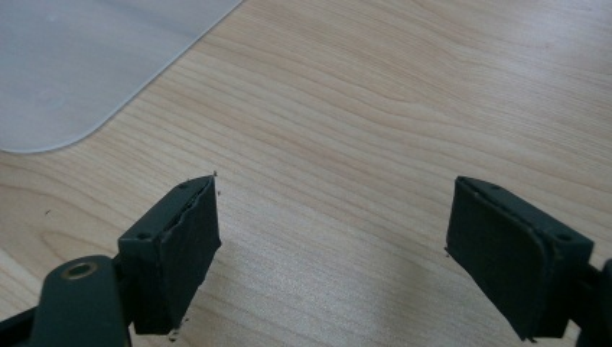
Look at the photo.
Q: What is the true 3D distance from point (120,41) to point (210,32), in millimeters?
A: 47
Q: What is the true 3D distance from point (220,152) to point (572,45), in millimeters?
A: 230
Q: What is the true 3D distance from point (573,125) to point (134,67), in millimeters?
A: 231
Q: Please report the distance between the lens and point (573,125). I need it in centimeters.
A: 16.6
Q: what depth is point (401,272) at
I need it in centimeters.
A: 11.8
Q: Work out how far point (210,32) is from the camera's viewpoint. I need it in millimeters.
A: 177
